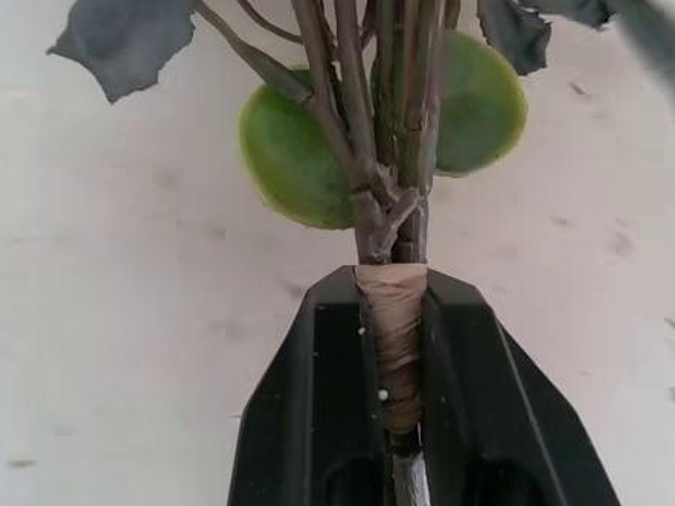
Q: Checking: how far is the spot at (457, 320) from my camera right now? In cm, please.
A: 8.0 cm
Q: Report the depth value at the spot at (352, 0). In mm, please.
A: 87 mm
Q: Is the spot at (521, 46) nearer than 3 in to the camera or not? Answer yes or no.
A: No
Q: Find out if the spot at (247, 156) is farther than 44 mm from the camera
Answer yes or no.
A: Yes
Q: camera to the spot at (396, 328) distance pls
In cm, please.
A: 8.8 cm
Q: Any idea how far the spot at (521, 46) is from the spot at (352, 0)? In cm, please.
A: 5.7 cm
